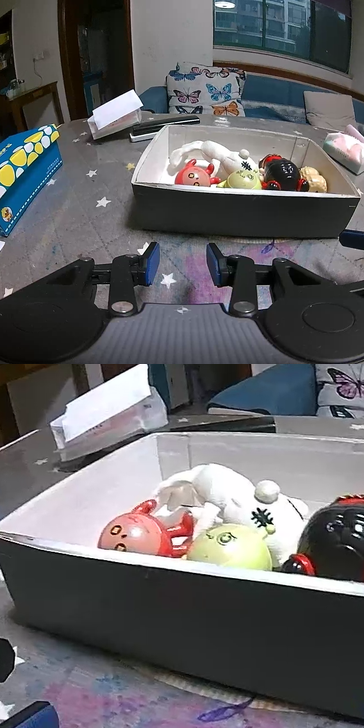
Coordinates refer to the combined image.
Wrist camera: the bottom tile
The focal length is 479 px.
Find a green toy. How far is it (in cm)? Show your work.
Pixel: (231, 547)
Edges: (193, 541), (269, 549)
Apparent span = sqrt((269 - 193)^2 + (549 - 541)^2) = 76 px
True span: about 4.2 cm
Depth = focal length * true span / apparent span = 479 * 4.2 / 76 = 26.5 cm
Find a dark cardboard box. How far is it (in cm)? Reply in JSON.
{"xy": [276, 634], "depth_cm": 20.0}
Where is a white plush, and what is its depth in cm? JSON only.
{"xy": [225, 490], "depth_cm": 31.6}
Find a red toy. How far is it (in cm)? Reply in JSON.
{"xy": [125, 538], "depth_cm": 28.7}
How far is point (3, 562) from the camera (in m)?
0.273
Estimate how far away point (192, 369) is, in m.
3.523
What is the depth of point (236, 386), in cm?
144.5
